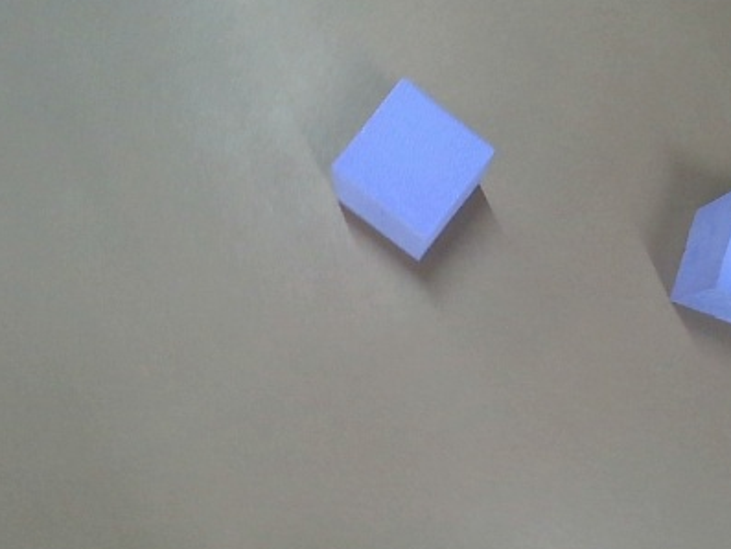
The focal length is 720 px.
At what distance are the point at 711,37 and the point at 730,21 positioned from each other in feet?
0.055

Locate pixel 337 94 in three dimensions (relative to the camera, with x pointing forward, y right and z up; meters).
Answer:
(0.435, -0.015, 0.104)

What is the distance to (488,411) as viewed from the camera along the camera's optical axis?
40.8cm

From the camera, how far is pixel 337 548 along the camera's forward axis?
0.399 meters

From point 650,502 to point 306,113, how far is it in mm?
307

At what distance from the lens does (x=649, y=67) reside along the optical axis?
43.6cm

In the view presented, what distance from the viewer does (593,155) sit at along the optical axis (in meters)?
0.429

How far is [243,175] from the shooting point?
1.408ft

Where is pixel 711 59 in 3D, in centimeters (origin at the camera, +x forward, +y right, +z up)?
(43.6, 21.5, 13.3)

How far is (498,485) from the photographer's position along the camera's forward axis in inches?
15.84

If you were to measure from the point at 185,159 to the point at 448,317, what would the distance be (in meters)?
0.177

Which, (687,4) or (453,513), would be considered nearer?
(453,513)

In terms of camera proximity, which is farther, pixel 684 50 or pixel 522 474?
pixel 684 50

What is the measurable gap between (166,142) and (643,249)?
287mm

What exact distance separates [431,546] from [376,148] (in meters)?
0.224

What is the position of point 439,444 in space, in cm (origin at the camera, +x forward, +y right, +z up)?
(40.6, 4.3, -9.9)

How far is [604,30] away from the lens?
17.31 inches

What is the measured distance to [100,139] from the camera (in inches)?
17.05

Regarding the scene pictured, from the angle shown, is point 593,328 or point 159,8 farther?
point 159,8

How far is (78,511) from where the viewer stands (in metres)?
0.404

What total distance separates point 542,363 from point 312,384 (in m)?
0.135
